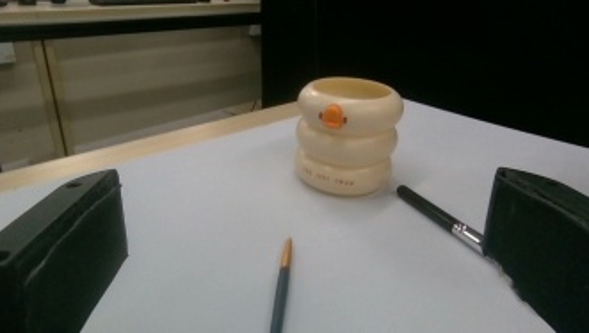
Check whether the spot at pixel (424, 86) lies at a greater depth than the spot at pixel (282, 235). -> yes
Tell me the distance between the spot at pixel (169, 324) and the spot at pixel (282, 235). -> 119mm
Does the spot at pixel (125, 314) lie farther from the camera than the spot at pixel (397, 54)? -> no
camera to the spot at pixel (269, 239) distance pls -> 319mm
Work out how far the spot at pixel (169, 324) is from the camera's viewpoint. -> 236mm
